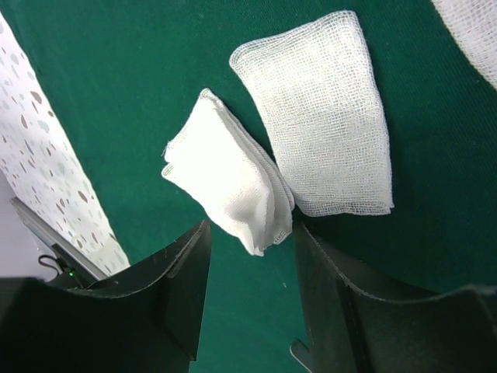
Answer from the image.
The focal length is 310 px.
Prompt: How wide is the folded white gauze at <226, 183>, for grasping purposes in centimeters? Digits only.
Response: 4.0

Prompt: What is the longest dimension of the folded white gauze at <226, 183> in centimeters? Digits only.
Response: 7.2

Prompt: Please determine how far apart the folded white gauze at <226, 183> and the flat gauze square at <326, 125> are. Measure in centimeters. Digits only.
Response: 5.0

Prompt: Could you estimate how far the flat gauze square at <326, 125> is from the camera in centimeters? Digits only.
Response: 10.9

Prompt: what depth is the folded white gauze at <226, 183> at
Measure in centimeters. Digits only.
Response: 13.5

